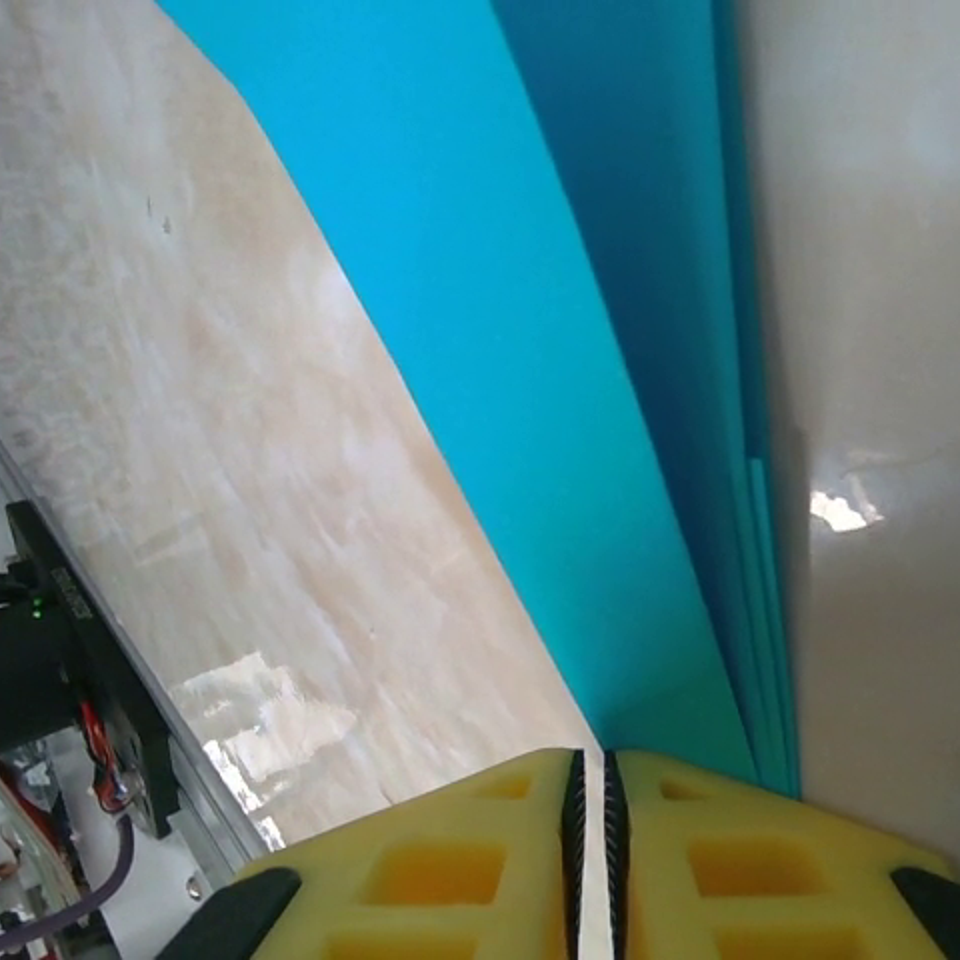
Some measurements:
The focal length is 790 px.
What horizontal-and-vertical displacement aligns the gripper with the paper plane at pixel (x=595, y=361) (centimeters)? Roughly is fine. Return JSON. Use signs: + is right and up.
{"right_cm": 0, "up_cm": 5}
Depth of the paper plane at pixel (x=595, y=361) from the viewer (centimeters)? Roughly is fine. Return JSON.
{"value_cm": 7}
